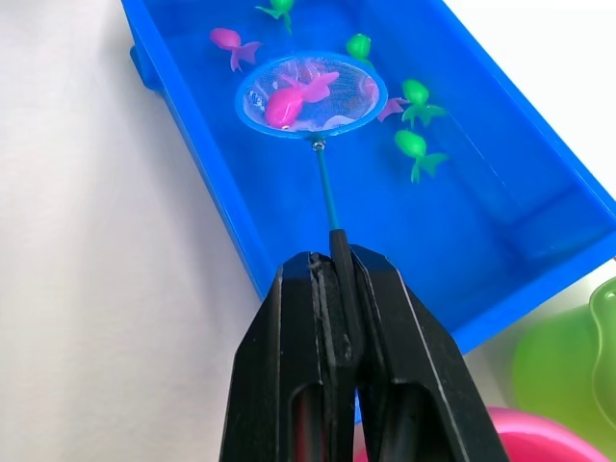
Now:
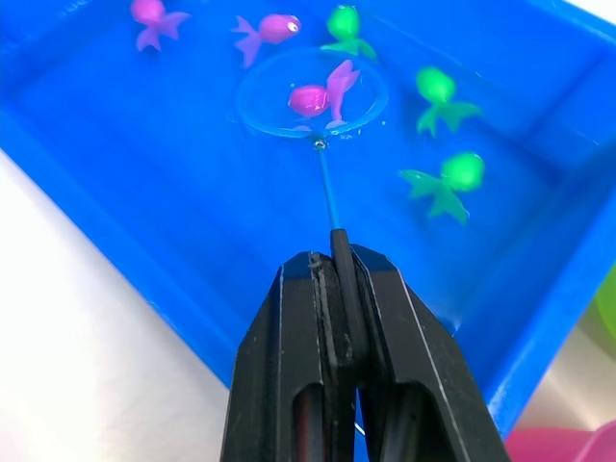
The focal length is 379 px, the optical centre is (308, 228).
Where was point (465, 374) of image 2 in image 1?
on the gripper
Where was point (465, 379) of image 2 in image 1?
on the gripper
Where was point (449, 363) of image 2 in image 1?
on the gripper
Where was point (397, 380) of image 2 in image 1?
on the gripper
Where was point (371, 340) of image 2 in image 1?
on the gripper
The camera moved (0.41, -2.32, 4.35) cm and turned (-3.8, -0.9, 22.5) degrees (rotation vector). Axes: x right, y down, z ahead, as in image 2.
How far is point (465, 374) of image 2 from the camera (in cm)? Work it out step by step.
Same point in image 1: it moves with the camera, so can't triangulate
Depth by eye ≈ 5.8 cm
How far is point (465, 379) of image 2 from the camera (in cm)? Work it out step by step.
Same point in image 1: it moves with the camera, so can't triangulate
Depth by eye ≈ 5.7 cm
